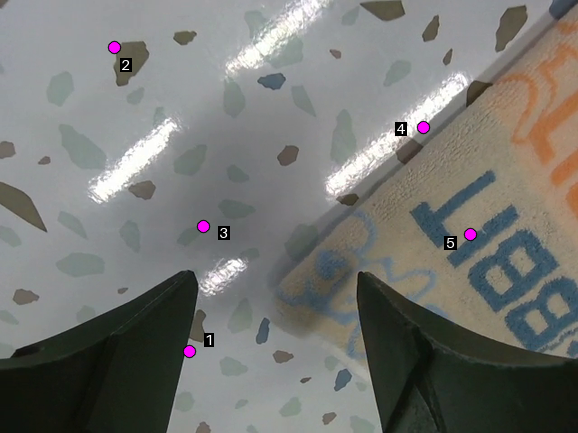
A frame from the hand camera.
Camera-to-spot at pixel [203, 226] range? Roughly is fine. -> 16cm.
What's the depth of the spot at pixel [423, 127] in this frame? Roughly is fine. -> 16cm.
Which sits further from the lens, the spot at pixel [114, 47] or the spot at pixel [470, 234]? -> The spot at pixel [470, 234].
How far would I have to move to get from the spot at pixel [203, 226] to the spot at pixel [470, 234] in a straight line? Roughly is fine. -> 13cm.
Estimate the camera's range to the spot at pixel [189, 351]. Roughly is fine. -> 18cm.
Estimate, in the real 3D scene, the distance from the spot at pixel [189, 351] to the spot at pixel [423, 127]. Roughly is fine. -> 16cm.
